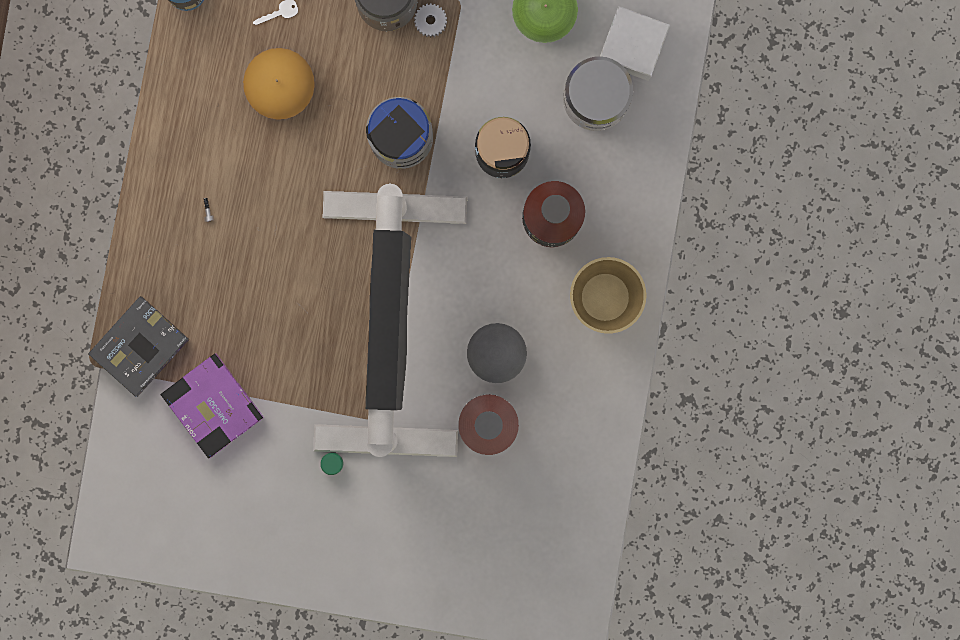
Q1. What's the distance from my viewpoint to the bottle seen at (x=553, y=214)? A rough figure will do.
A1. 3.8 m

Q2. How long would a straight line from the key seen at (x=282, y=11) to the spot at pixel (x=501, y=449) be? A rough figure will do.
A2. 0.6 m

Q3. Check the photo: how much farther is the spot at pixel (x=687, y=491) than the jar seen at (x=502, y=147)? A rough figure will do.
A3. 1.0 m

